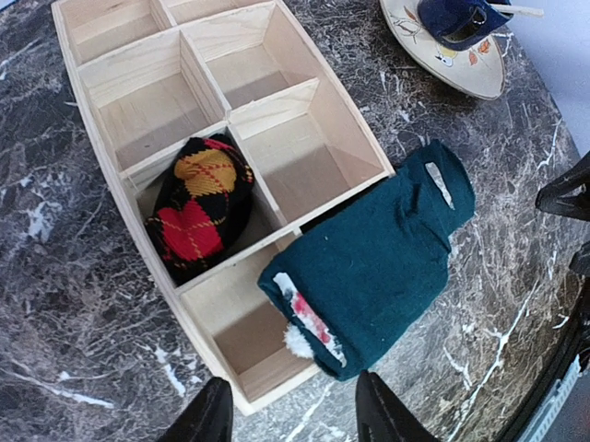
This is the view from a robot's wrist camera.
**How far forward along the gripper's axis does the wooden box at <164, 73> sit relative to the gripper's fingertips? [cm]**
Roughly 17.8 cm

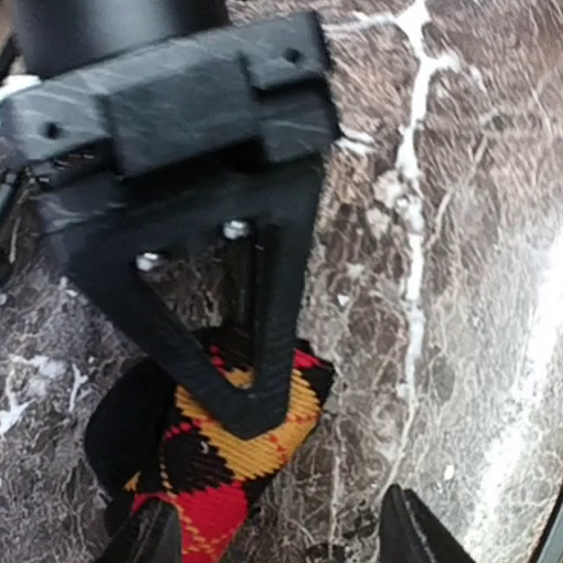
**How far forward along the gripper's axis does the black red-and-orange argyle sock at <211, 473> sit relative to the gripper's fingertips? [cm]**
Roughly 3.7 cm

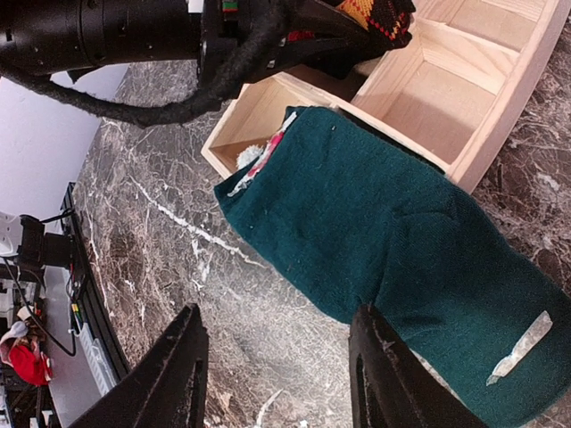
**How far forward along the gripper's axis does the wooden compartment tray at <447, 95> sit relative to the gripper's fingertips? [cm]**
Roughly 13.5 cm

